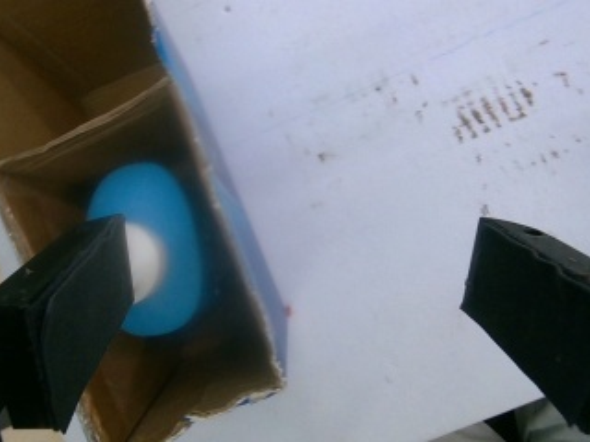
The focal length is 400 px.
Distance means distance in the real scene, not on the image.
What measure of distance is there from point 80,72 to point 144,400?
0.806 ft

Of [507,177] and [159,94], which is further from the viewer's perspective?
[507,177]

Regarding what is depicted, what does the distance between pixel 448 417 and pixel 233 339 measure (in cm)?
19.1

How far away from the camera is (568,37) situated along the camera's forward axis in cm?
35.6

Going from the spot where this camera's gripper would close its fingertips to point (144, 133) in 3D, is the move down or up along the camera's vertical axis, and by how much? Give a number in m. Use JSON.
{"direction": "up", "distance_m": 0.054}

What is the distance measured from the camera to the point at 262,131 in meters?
0.342

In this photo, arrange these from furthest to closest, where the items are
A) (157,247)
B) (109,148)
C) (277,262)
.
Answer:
(277,262) > (109,148) > (157,247)

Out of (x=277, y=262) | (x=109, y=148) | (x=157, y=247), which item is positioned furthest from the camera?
(x=277, y=262)

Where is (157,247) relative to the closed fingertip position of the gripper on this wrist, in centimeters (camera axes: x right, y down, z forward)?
(-6.3, 0.6, 6.7)

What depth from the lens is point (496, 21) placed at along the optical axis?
0.354 m

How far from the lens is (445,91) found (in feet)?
1.149

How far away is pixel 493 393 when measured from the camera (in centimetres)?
34.7

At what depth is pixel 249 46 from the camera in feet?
1.127

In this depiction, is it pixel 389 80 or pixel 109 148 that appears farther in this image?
pixel 389 80

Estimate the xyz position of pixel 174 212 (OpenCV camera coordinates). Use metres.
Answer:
(-0.059, -0.004, 0.190)

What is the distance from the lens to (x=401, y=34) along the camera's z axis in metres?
0.350

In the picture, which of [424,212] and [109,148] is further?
[424,212]

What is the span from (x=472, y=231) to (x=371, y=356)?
135mm

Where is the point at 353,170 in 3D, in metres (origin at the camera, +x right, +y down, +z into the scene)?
(0.048, -0.043, 0.344)

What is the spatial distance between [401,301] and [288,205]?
0.124 meters

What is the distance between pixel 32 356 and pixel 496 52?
398 millimetres

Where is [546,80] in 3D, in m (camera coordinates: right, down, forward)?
(0.210, -0.119, 0.354)

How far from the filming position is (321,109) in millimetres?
345

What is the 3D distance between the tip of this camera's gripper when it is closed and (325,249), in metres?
0.231

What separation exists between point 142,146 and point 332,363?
0.234 m

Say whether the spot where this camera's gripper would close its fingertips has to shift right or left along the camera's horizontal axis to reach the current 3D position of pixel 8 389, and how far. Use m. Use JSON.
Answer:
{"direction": "left", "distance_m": 0.046}

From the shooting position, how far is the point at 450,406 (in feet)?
1.132
